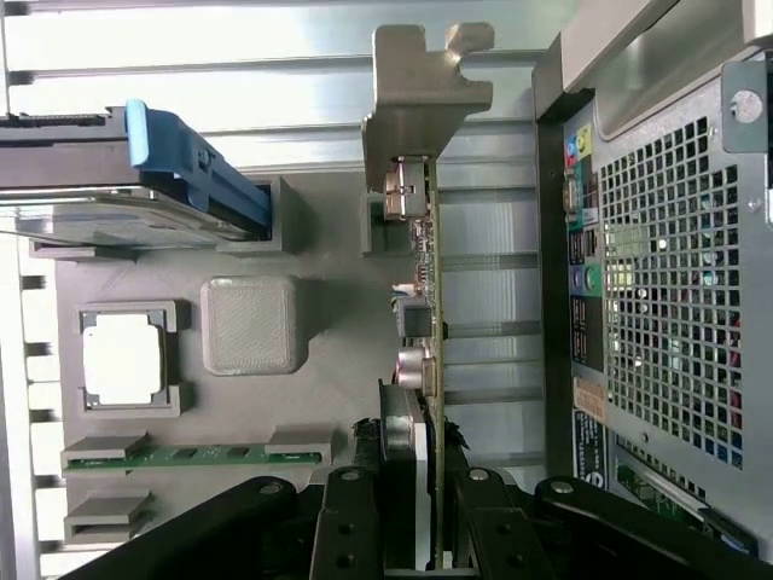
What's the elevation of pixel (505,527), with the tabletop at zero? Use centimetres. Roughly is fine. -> 19
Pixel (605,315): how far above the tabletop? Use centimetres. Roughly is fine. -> 5
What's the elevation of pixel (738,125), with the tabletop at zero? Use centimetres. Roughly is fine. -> 15
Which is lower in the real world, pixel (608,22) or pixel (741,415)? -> pixel (608,22)
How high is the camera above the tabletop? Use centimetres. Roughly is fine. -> 28
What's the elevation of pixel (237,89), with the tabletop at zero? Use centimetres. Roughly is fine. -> 0
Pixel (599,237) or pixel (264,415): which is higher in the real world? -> pixel (599,237)
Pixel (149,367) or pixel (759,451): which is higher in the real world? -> pixel (759,451)
